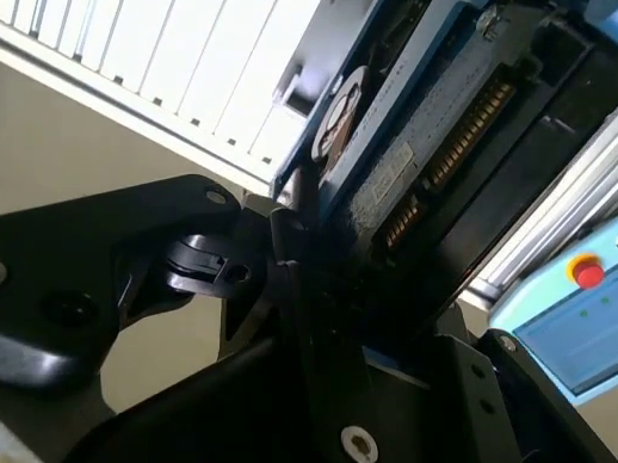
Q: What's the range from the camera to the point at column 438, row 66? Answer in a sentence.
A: Seen from the camera, the point at column 438, row 66 lies at a depth of 4.3 in.
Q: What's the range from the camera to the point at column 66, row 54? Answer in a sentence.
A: Seen from the camera, the point at column 66, row 54 lies at a depth of 18.0 in.
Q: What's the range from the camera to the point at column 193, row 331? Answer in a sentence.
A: Seen from the camera, the point at column 193, row 331 lies at a depth of 60.6 in.
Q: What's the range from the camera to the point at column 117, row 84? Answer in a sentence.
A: Seen from the camera, the point at column 117, row 84 lies at a depth of 18.4 in.
